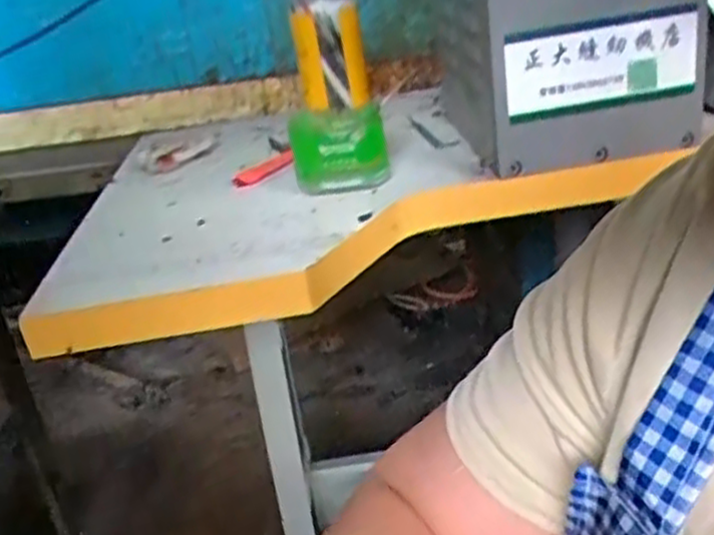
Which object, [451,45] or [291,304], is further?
[451,45]

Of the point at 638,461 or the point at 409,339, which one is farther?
the point at 409,339

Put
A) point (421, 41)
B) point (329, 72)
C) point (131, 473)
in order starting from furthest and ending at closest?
point (131, 473), point (421, 41), point (329, 72)

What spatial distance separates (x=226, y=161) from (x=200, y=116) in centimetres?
35.0

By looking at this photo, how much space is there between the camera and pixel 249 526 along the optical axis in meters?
1.744

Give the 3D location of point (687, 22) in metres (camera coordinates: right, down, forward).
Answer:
(0.287, -0.213, 0.659)

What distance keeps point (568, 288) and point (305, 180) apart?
1.429 ft

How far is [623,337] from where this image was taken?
10.84 inches

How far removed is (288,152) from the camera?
86.5 centimetres

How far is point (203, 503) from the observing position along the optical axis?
168.7 cm

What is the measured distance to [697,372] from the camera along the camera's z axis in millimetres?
242

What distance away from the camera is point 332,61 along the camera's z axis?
923 mm

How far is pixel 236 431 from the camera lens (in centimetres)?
183.0

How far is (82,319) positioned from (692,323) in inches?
19.20

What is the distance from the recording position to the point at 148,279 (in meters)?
0.631

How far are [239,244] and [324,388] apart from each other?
4.482ft

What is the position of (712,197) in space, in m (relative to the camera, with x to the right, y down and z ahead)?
(0.121, -0.024, 0.258)

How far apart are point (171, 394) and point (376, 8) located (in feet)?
4.394

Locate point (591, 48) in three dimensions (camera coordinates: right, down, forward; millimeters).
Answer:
(203, -190, 658)

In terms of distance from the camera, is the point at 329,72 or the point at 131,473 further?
the point at 131,473

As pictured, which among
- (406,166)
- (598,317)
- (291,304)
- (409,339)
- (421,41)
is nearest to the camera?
(598,317)

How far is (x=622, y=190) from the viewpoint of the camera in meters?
0.760

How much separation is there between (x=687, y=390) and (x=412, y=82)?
1086 millimetres
